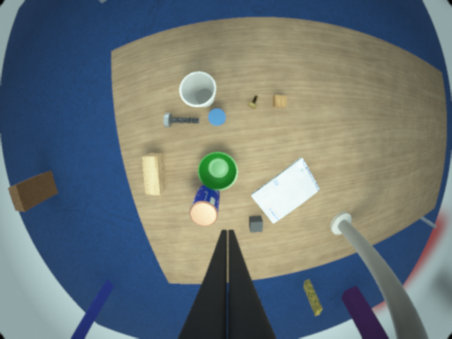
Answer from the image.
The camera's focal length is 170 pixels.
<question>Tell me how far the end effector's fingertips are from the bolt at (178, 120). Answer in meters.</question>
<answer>Estimated at 0.35 meters.</answer>
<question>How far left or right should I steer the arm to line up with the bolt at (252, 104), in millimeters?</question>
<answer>Best guess: 63 millimeters to the right.</answer>
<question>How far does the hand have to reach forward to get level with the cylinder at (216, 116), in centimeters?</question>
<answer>Something like 28 centimeters.</answer>
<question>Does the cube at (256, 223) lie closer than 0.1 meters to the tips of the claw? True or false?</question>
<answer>False.</answer>
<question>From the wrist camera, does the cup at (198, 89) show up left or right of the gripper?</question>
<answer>Left, judging by the image.</answer>
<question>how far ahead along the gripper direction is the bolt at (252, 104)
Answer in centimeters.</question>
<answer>It's 30 centimeters.</answer>
